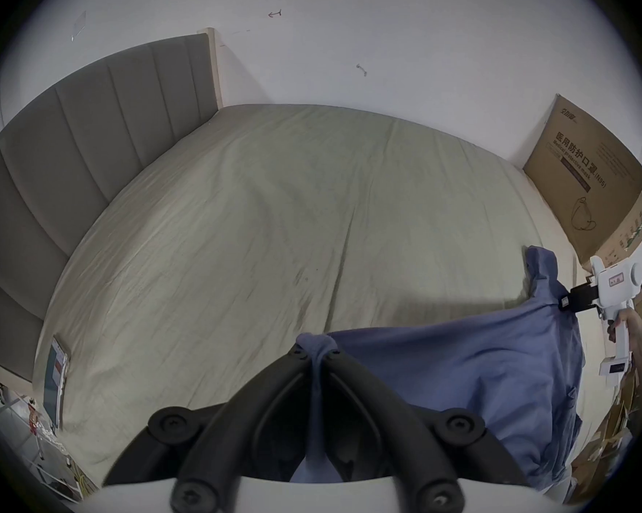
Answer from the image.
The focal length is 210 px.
**Question:** Give an estimate of the distance between the surface at (341,147) and the surface at (236,171). Use a full sentence.
**Answer:** The surface at (236,171) lies at a distance from the surface at (341,147) of about 24.7 cm.

**Question:** Give an estimate of the distance between the surface at (335,93) and the surface at (461,213). Use a full sentence.
**Answer:** The surface at (461,213) lies at a distance from the surface at (335,93) of about 66.6 cm.

**Question:** Give an estimate of the distance between the surface at (197,367) and the surface at (318,184). Use a full sentence.
**Answer:** The surface at (318,184) lies at a distance from the surface at (197,367) of about 33.0 cm.

**Question:** Estimate the camera's range to the surface at (236,171). Use a full sentence.
**Answer:** The distance between the lens and the surface at (236,171) is 37.0 cm.

**Question:** I'd like the distance from the camera to the surface at (318,184). Use a full sentence.
**Answer:** The camera sees the surface at (318,184) at a depth of 35.3 cm.

**Question:** Along the viewing direction, how far away is the surface at (341,147)? Use a full sentence.
**Answer:** Measured from the camera, the surface at (341,147) is 44.4 cm away.

